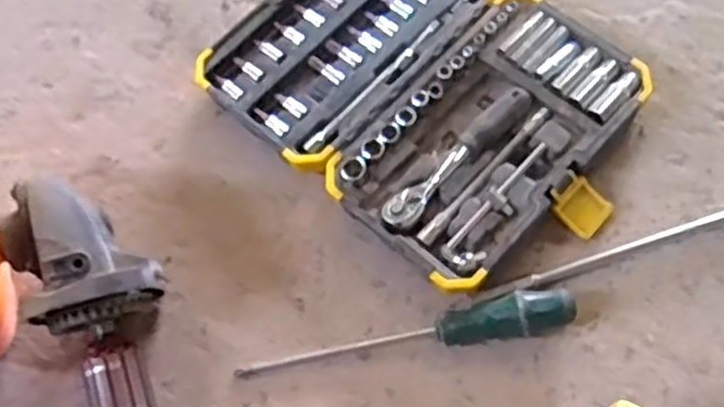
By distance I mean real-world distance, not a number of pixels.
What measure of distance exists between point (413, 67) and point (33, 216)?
11.56 inches

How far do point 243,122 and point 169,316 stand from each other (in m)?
0.161

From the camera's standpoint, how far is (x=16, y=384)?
578 mm

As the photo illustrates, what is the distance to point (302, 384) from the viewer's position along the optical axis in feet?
1.777

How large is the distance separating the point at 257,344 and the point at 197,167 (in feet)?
0.524

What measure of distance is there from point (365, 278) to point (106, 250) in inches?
7.07

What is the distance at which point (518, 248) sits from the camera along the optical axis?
55.6cm

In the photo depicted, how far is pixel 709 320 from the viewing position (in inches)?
20.30

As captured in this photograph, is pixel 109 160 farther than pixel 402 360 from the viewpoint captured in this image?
Yes

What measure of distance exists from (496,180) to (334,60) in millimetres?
172

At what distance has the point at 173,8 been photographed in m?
0.701

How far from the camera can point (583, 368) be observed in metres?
0.519

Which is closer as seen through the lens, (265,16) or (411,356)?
(411,356)

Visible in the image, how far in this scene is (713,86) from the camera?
1.933ft

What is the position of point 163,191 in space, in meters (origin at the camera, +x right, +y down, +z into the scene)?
(-0.160, -0.010, 0.629)

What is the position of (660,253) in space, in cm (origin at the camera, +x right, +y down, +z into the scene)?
(22.1, 3.7, 53.9)

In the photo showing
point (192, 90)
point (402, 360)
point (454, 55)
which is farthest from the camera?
point (192, 90)

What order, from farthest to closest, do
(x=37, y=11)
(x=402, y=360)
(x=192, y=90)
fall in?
1. (x=37, y=11)
2. (x=192, y=90)
3. (x=402, y=360)

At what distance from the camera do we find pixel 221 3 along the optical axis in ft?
2.296

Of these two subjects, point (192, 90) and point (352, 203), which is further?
point (192, 90)

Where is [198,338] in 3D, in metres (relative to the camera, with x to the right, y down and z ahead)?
(-0.119, 0.100, 0.567)

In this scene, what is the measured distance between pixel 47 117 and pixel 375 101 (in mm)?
287

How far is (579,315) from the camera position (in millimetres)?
528
